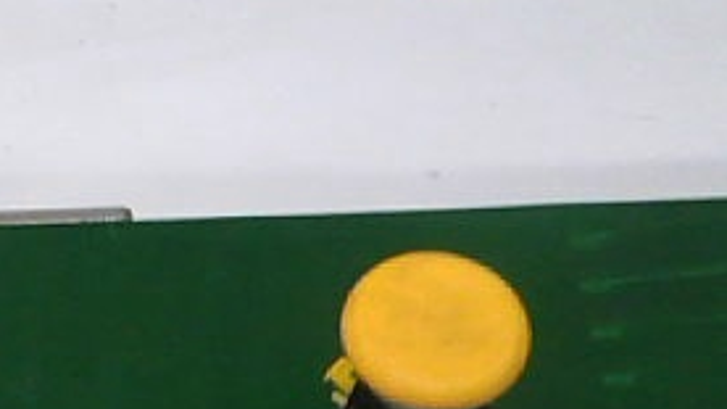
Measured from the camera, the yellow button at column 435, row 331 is 279 millimeters away.
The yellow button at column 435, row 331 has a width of 39 millimeters.
